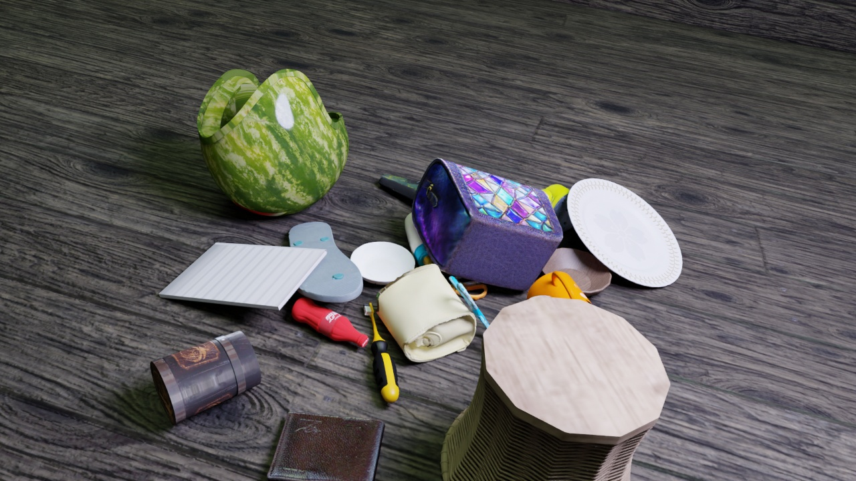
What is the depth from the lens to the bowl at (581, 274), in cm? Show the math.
Opposite edges: (551, 255), (608, 285)
Physical span across the line of sight ≈ 10.8 cm
Apparent span = √((608 − 551)² + (285 − 255)²) = 64 px
Focal length ≈ 610 px
Distance from the camera = focal length × physical span ÷ apparent span = 610 × 10.8 ÷ 64 = 102.9 cm
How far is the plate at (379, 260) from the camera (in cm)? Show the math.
Opposite edges: (350, 260), (415, 261)
Physical span across the line of sight ≈ 10.5 cm
Apparent span = √((415 − 350)² + (261 − 260)²) = 65 px
Distance from the camera = focal length × physical span ÷ apparent span = 610 × 10.5 ÷ 65 = 98.5 cm
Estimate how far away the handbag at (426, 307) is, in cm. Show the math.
Opposite edges: (406, 272), (460, 351)
Physical span across the line of sight ≈ 13.8 cm
Apparent span = √((460 − 406)² + (351 − 272)²) = 96 px
Distance from the camera = focal length × physical span ÷ apparent span = 610 × 13.8 ÷ 96 = 87.7 cm
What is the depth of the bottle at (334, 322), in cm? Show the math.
Opposite edges: (292, 305), (367, 344)
Physical span across the line of sight ≈ 12.0 cm
Apparent span = √((367 − 292)² + (344 − 305)²) = 85 px
Distance from the camera = focal length × physical span ÷ apparent span = 610 × 12.0 ÷ 85 = 86.1 cm
